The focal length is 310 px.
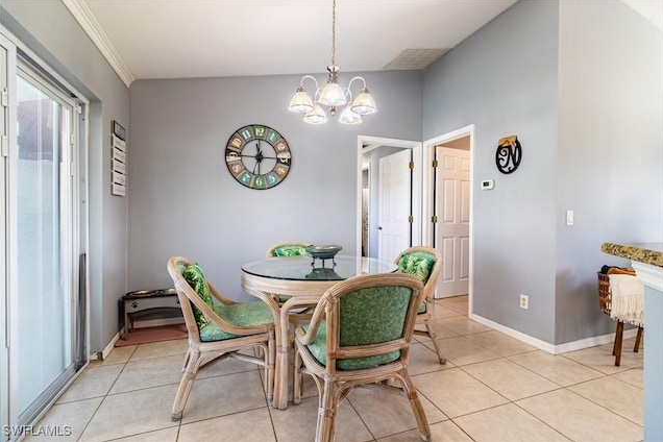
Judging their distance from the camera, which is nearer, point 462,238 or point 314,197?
point 314,197

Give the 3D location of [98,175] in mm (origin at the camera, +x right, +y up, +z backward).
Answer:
(-1768, 345, -2368)

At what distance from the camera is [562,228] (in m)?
2.53

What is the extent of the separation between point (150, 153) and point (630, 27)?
15.1 ft

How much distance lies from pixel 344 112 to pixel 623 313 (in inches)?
97.8

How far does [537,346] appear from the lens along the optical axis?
2626mm

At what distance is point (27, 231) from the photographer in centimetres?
170

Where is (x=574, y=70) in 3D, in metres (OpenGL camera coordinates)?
(1.98, 1.23, -2.53)

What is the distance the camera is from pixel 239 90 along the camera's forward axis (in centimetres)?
336

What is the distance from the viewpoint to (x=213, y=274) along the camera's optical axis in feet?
10.9

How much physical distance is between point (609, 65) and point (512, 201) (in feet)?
4.58

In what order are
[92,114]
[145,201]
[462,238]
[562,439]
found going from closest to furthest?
1. [562,439]
2. [92,114]
3. [145,201]
4. [462,238]

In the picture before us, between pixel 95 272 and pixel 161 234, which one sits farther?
pixel 161 234

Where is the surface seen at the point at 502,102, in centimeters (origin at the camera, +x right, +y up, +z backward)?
(163, 113, -295)

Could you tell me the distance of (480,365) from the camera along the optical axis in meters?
2.31

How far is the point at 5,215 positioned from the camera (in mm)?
1443

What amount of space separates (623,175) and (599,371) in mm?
1733

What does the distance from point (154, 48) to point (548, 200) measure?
348 centimetres

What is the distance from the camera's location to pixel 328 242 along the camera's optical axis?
3661 millimetres

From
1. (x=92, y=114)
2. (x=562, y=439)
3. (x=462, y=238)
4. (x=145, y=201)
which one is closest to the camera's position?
(x=562, y=439)

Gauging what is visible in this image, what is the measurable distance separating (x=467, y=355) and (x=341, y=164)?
234 cm

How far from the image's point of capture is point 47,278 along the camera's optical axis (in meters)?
1.90

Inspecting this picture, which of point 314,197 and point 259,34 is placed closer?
point 259,34
